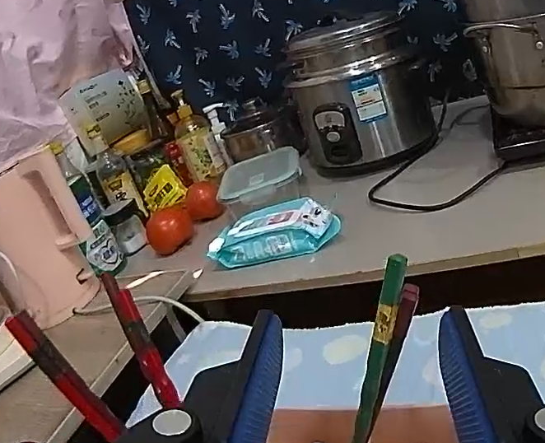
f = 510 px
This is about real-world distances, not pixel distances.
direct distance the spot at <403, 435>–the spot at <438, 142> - 0.751 m
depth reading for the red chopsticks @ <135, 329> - 0.298 m
